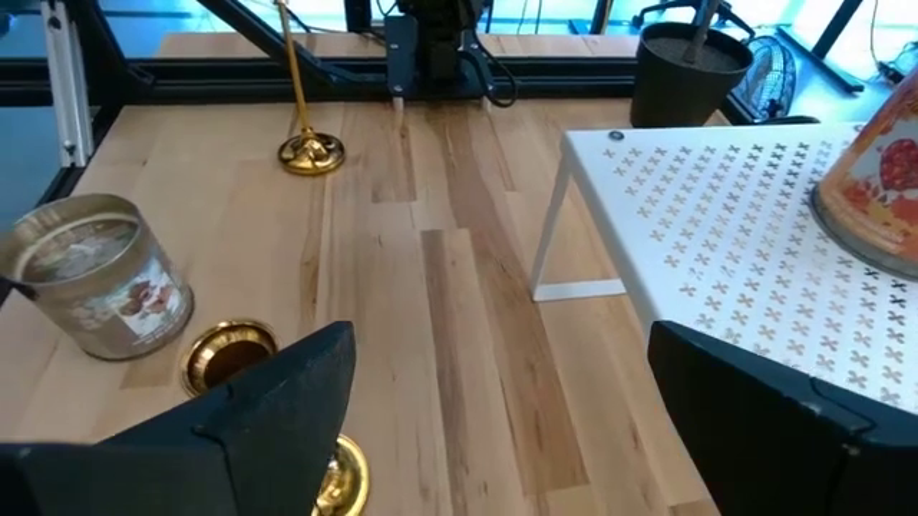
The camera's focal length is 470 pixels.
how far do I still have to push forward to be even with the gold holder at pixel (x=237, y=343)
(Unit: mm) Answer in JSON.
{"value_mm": 50}
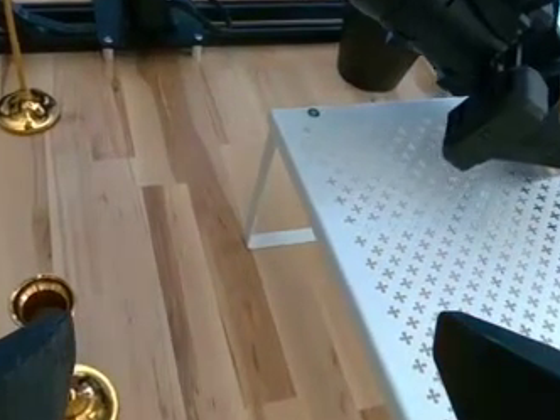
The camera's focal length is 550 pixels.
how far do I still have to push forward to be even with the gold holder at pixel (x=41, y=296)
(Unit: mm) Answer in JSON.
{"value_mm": 155}
